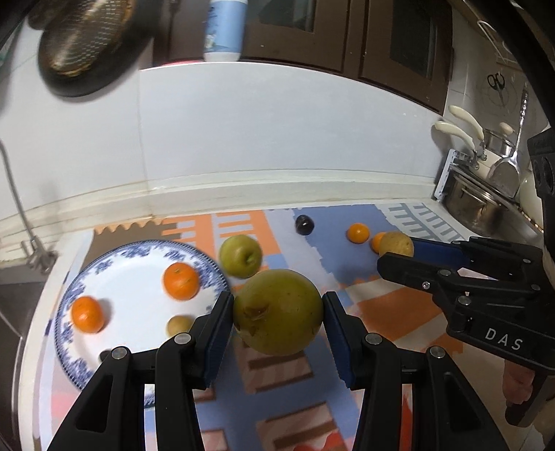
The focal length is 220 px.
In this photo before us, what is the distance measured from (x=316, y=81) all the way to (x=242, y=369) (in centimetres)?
40.6

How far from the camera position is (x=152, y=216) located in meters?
0.344

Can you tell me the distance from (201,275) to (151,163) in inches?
8.16

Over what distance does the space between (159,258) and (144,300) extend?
6.3 centimetres

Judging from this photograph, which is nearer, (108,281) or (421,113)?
(108,281)

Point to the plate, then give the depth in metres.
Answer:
[99, 263], 0.225 metres

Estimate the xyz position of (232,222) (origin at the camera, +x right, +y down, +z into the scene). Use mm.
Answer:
(-69, -5, 341)

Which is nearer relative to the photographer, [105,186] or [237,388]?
[237,388]

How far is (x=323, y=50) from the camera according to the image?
13.28 inches

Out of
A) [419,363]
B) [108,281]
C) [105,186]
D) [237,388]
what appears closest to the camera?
[419,363]

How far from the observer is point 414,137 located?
0.438 metres

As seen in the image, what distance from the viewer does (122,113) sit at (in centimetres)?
24.7

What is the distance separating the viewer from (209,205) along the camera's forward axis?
0.370m

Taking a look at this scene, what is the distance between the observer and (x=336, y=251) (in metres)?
0.310

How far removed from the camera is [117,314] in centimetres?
18.2

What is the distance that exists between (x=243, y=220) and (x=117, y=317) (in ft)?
0.756

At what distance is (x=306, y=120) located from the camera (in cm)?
35.2

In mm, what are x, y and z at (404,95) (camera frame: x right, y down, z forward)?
(320, -336, 434)

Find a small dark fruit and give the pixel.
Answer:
(106, 354)
